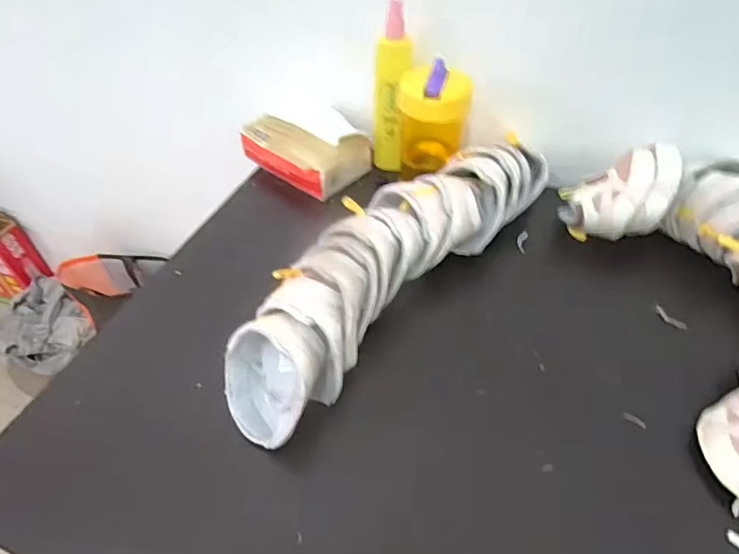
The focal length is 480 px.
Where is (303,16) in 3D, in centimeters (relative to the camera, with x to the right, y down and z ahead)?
(-19.6, -77.5, 142.9)

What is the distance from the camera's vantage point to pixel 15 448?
406mm

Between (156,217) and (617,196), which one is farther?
(156,217)

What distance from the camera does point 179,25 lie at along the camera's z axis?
1.290 metres

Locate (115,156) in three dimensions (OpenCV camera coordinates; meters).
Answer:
(-0.650, -0.308, 1.232)

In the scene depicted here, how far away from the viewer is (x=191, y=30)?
131.2 cm

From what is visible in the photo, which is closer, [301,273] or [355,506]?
[355,506]

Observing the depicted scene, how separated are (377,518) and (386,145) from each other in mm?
458

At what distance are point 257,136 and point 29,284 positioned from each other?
3.429 feet

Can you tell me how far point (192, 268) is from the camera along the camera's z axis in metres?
0.557

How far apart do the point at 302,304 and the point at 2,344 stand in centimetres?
117.6

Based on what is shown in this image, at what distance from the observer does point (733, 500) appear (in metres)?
0.368

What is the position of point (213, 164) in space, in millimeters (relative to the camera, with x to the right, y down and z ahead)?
(-449, -325, 1385)

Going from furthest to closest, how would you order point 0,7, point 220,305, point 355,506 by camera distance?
point 0,7, point 220,305, point 355,506

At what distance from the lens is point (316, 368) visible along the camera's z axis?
15.72 inches

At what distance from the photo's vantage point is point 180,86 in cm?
131.4

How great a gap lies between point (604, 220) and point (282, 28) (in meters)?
1.215

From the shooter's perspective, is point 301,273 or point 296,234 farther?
point 296,234

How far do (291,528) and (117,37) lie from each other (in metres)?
1.305

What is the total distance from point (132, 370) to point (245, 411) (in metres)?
0.157

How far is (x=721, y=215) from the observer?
20.09 inches

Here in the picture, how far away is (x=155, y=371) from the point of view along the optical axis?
517mm

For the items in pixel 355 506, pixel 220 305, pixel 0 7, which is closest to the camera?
pixel 355 506
